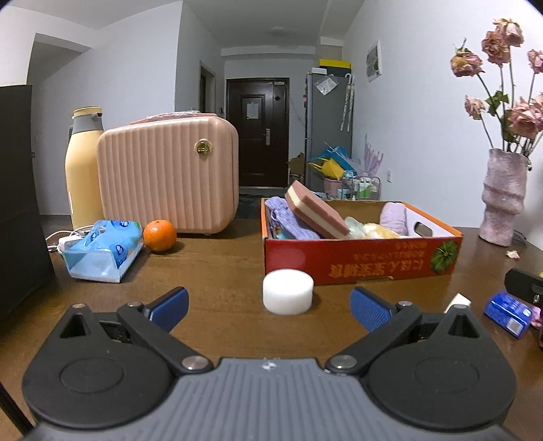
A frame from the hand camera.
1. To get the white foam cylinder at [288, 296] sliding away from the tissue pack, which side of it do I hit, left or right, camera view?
left
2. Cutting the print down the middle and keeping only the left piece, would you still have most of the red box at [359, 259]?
no
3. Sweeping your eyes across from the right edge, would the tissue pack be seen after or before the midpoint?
after
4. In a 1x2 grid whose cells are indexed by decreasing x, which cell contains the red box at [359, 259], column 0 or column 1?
column 0
